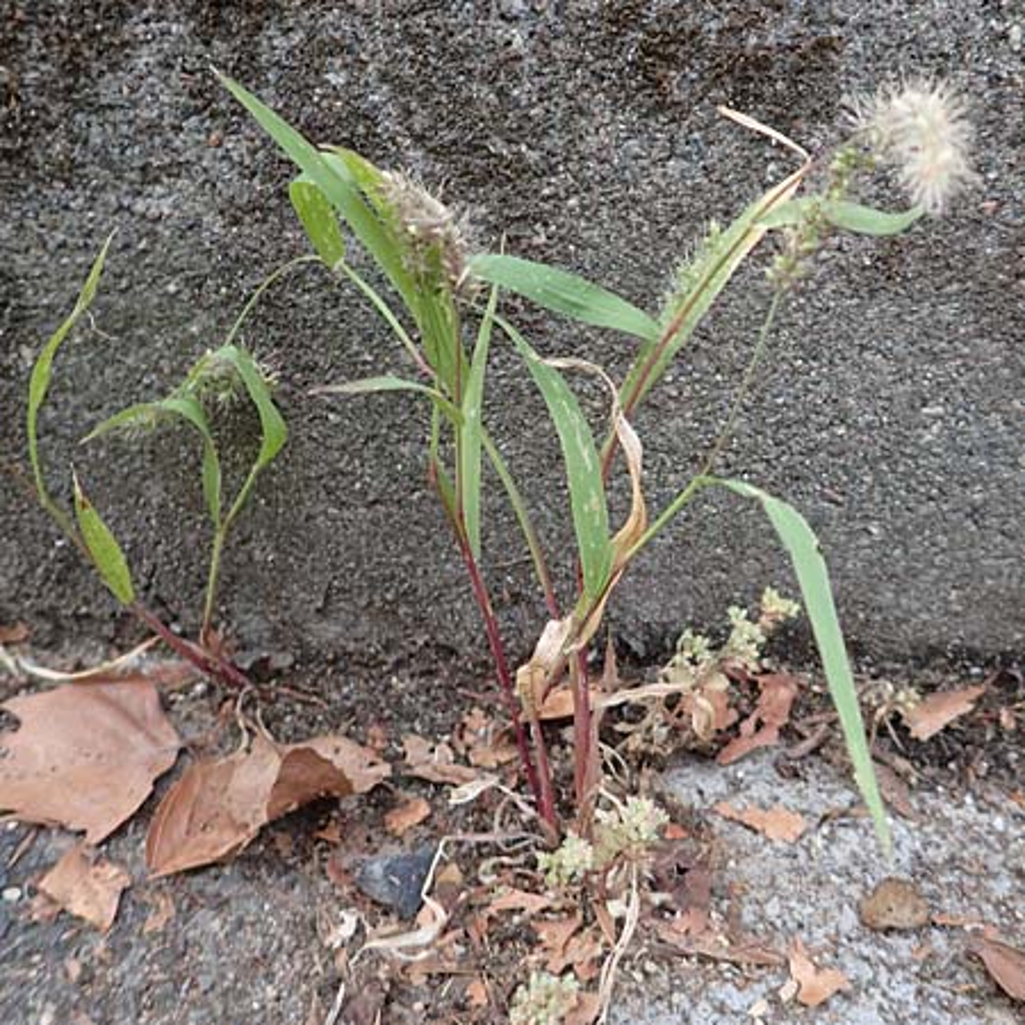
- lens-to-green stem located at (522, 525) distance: 14.8 inches
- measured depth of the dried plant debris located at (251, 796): 16.6 inches
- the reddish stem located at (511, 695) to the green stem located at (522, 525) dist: 1.8 inches
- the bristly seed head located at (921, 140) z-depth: 11.6 inches
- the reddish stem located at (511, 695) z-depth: 15.7 inches
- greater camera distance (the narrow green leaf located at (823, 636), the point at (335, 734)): The point at (335, 734)
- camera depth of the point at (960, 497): 17.1 inches
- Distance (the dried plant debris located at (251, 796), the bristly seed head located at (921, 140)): 9.1 inches
